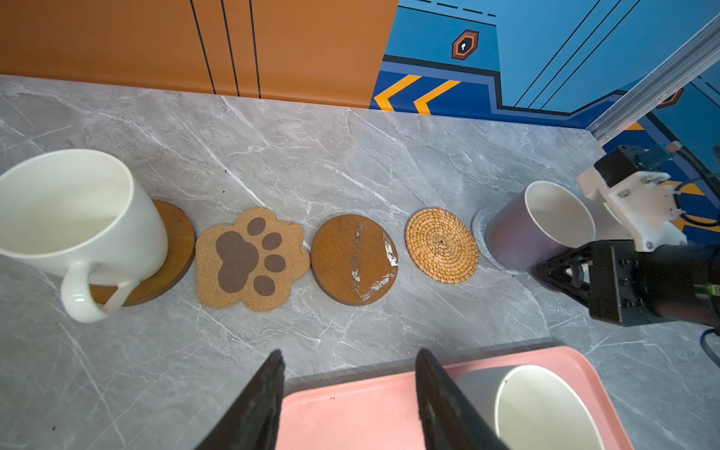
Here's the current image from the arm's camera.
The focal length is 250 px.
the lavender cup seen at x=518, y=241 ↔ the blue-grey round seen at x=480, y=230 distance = 2.5 inches.
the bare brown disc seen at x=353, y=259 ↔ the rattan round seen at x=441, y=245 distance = 5.2 inches.
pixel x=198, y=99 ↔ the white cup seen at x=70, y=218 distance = 9.8 inches.
